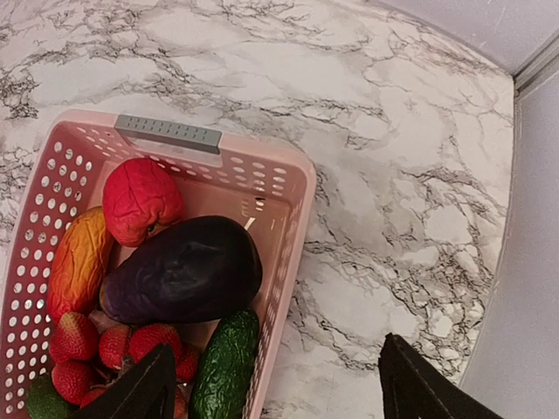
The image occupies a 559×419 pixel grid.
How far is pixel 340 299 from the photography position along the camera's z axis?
0.808 ft

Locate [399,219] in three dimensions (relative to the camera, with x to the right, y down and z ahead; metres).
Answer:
(0.117, 0.012, 0.262)

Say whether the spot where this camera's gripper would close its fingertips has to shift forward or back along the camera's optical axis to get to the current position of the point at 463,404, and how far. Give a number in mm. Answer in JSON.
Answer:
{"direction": "back", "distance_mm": 42}

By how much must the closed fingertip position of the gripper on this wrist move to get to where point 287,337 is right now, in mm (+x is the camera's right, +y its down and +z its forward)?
(12, 58, 146)

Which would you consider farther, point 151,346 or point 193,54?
point 193,54

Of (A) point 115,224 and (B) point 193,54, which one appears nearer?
(A) point 115,224

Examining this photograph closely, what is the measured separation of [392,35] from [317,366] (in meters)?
0.374

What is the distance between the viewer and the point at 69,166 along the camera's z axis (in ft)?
0.714

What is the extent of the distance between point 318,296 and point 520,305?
212mm

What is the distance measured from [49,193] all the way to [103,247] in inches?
2.57

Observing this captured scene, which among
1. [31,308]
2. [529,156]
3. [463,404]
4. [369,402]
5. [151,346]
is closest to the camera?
[463,404]

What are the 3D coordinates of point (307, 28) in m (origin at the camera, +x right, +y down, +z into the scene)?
(0.040, -0.209, 0.309)

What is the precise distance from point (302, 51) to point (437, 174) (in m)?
0.193

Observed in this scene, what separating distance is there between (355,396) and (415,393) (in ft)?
0.653

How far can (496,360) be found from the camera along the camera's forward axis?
0.690 feet

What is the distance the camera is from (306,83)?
0.291m

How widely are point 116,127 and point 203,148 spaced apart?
0.067 metres

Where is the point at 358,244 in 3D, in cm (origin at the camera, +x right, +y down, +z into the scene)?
(7.6, 3.3, 25.6)

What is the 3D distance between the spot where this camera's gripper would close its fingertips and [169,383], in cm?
3.8

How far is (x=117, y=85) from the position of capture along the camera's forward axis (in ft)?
0.953

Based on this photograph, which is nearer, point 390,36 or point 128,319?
point 128,319

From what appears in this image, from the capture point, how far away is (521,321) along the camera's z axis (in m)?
0.208

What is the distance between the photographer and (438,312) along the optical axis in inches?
9.59

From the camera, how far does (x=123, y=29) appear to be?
0.311 metres

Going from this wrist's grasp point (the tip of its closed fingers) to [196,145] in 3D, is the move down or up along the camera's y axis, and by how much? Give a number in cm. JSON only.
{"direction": "up", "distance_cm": 9.2}

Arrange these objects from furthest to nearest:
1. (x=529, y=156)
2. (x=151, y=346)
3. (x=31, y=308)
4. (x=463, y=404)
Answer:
(x=529, y=156) > (x=31, y=308) > (x=151, y=346) > (x=463, y=404)

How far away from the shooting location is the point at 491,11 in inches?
10.33
